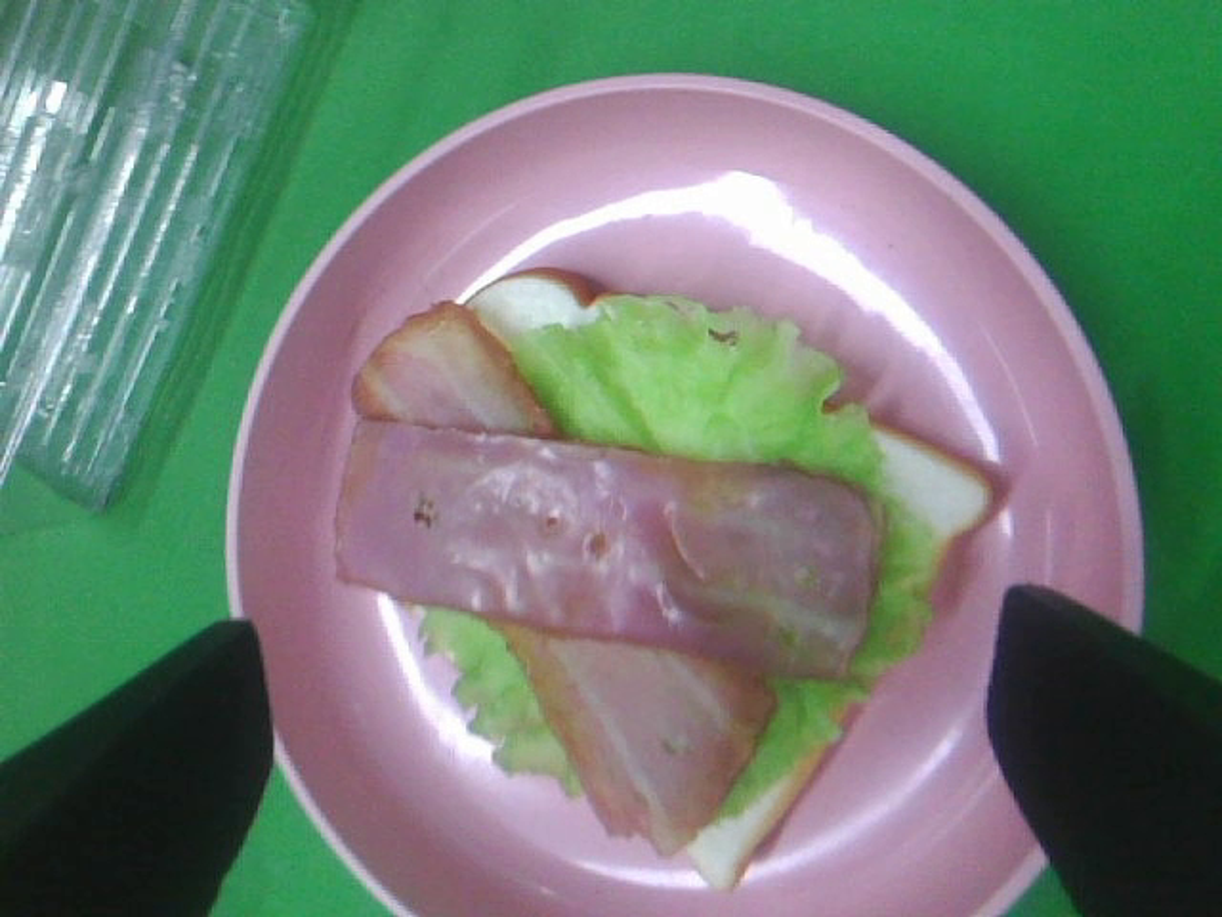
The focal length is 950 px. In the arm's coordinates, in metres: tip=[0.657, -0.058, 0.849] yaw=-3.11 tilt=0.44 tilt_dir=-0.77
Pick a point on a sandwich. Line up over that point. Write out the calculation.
Sandwich: at (631, 575)
Going straight down, the gripper lands at: (726, 557)
Error right in the picture ≈ -0.019 m
Error up in the picture ≈ -0.004 m
Picture right, in the arm's axes = (cos(yaw), sin(yaw)) = (cos(-3.11), sin(-3.11)) = (-1.000, -0.032)
Picture up, in the arm's axes = (-sin(yaw), cos(yaw)) = (0.032, -1.000)
Move = error right * picture right + error up * picture up = -0.019 * (-1.000, -0.032) + (-0.004) * (0.032, -1.000) = (0.019, 0.005) m
Goal = tip + move = (0.657, -0.058) + (0.019, 0.005) = (0.676, -0.053) m
Length of the move = sqrt(0.019^2 + 0.005^2) = 0.01965 m
Lined up already (within 0.02 m)? 0.01965 < 0.02, so yes
